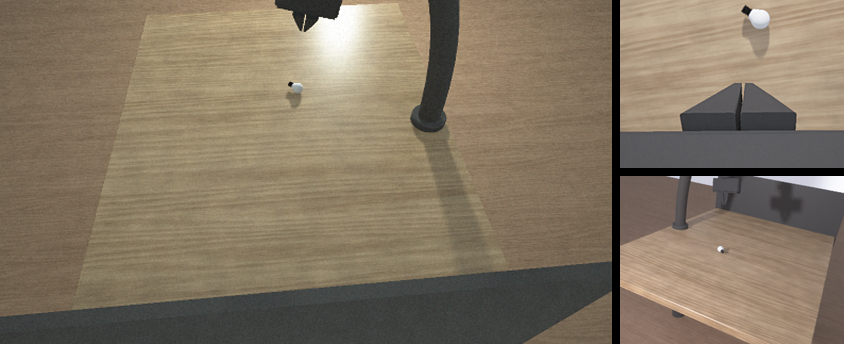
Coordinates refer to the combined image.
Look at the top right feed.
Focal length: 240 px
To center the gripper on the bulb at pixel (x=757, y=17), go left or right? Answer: Right
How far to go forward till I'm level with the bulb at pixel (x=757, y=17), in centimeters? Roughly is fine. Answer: 19 centimeters
